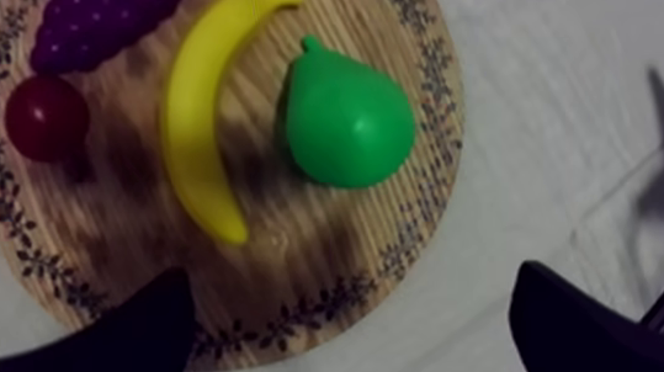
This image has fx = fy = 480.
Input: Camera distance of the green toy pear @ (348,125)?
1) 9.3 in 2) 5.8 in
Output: 1)
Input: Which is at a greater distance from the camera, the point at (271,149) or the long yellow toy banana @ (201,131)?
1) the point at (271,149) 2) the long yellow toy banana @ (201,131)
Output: 1)
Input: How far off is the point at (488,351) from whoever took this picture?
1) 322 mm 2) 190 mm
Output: 1)
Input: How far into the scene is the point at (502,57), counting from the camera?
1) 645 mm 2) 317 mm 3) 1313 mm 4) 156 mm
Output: 2)
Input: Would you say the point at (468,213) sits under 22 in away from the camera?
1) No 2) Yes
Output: 2)
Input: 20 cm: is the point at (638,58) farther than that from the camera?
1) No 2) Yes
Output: 2)
